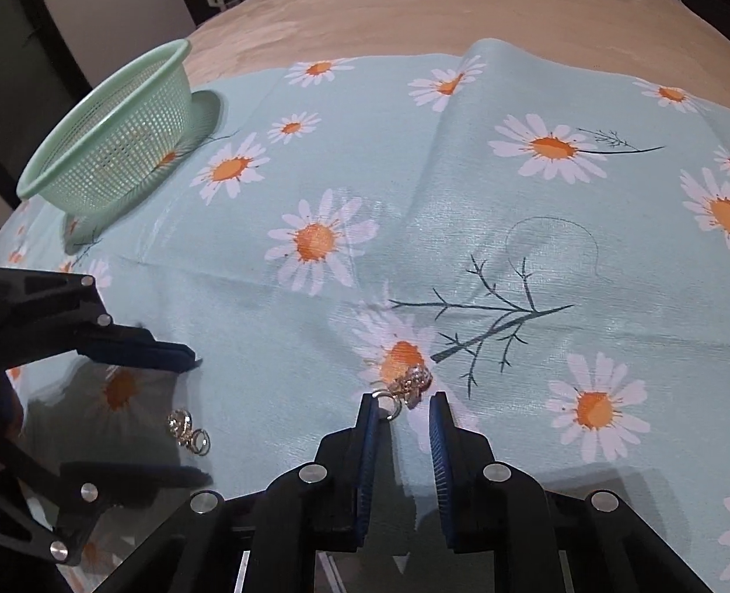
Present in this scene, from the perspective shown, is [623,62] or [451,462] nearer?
[451,462]

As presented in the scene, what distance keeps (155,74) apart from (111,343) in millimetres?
204

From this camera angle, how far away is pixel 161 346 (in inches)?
5.57

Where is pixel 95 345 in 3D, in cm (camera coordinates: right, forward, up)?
(-11.8, 12.3, -1.9)

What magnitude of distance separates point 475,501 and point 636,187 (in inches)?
6.20

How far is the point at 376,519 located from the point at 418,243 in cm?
10.9

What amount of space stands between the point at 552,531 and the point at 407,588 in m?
0.061

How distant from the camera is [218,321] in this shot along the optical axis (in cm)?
16.1

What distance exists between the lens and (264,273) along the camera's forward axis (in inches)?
6.63

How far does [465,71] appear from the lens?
0.198m

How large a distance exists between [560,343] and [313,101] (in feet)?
0.775

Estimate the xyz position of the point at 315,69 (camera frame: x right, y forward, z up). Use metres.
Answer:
(-0.049, 0.272, 0.202)

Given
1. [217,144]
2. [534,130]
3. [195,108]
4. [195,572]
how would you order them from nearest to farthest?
[195,572]
[534,130]
[217,144]
[195,108]

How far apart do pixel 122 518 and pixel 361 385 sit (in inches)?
5.14

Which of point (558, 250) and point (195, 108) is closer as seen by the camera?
point (558, 250)

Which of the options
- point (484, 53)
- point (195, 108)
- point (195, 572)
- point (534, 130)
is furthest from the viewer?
point (195, 108)

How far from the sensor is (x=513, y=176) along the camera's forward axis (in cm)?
14.9

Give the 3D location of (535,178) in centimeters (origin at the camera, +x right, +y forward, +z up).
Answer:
(7.7, 14.6, 5.6)

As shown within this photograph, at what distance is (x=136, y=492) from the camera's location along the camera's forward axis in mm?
109

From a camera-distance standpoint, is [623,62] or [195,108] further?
[195,108]

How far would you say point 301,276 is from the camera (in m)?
0.162

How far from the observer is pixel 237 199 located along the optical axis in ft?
0.657

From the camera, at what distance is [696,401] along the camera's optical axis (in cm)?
8.3
